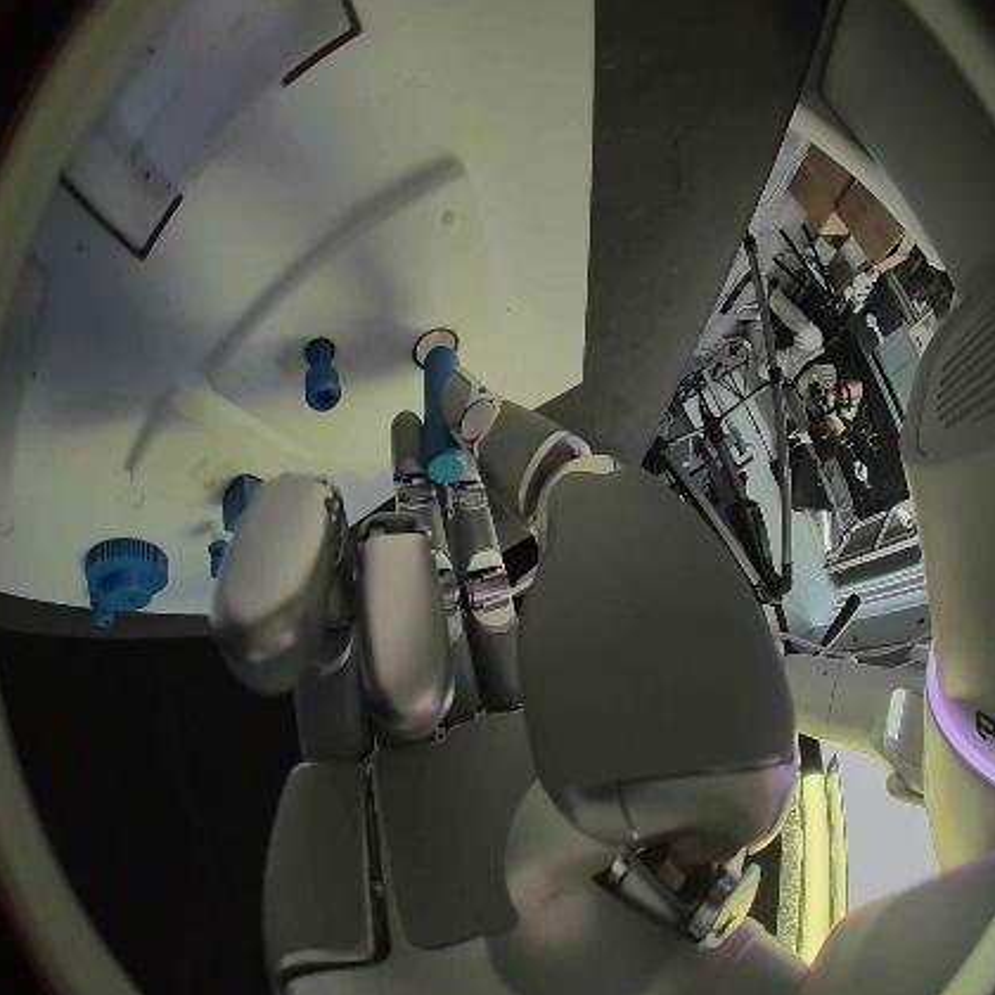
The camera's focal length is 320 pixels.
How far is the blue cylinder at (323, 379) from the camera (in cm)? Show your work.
True size ≈ 2.3 cm
Edge pixels: (323, 339), (323, 411)
Apparent size = 411 − 339 = 72 px
Distance = focal length × true size ÷ apparent size = 320 × 2.3 ÷ 72 = 10.2 cm
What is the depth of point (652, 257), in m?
0.158
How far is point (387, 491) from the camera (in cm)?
22.8
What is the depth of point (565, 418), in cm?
28.4
